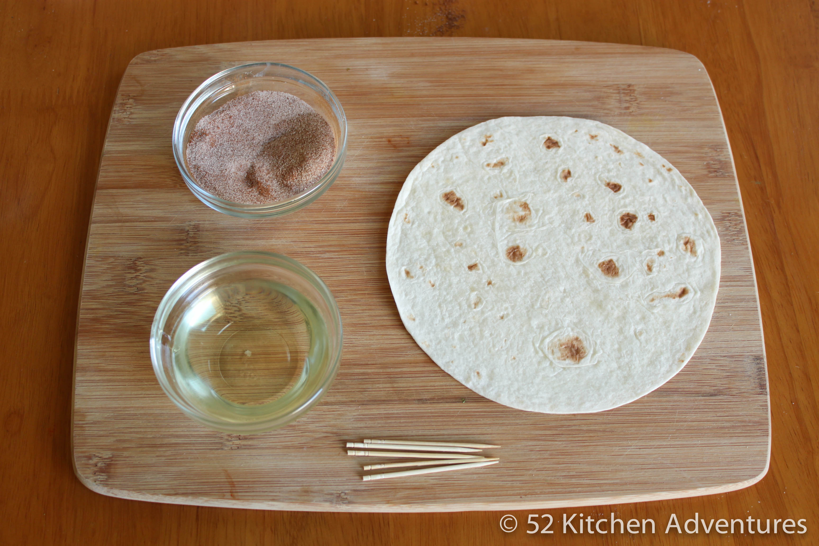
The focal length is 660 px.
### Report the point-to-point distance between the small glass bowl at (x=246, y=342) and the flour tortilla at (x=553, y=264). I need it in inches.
6.2 inches

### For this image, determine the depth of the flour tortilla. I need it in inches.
13.1 inches

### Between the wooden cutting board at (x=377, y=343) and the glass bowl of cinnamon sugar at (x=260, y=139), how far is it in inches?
4.8 inches

